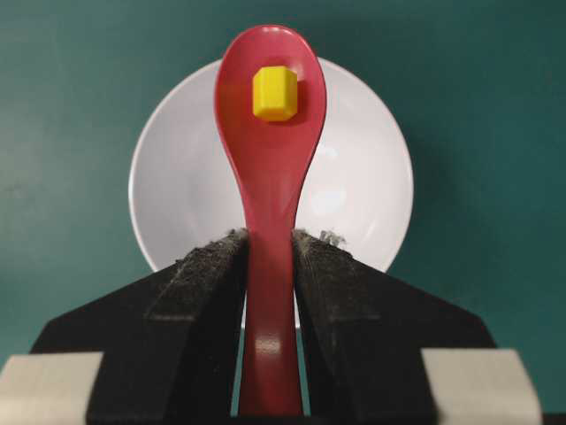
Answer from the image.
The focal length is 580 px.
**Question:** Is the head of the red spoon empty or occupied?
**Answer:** Occupied by a yellow block

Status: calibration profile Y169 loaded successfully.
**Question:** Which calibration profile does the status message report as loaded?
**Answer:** Y169

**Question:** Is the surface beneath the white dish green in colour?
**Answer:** Yes, it is green.

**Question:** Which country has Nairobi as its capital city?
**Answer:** Kenya

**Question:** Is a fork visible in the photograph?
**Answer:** No, there is no fork visible in the photograph.

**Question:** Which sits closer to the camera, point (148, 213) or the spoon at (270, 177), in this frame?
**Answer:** The spoon at (270, 177)

